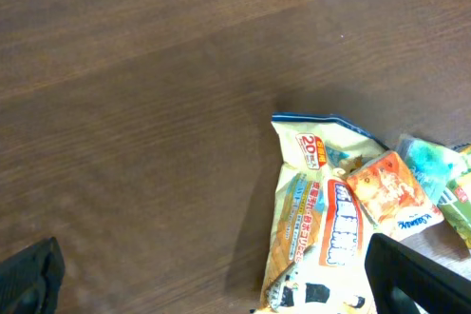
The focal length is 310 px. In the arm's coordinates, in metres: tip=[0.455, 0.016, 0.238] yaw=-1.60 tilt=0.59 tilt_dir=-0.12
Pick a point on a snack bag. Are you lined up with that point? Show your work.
Snack bag: pixel (402, 210)
Going straight down, the gripper lands at: (202, 203)
Offset right in the picture ≈ 0.185 m
Offset up in the picture ≈ -0.003 m
Picture right, in the arm's axes = (cos(yaw), sin(yaw)) = (cos(-1.60), sin(-1.60)) = (-0.029, -1.000)
Picture up, in the arm's axes = (-sin(yaw), cos(yaw)) = (1.000, -0.029)
Move = offset right × picture right + offset up × picture up = 0.185 × (-0.029, -1.000) + (-0.003) × (1.000, -0.029) = (-0.008, -0.185) m
Goal = tip + move = (0.455, 0.016) + (-0.008, -0.185) = (0.447, -0.169) m
Length of the move = √((-0.008)² + (-0.185)²) = 0.185 m
Lined up (within 0.02 m)? 0.185 ≥ 0.02, so no
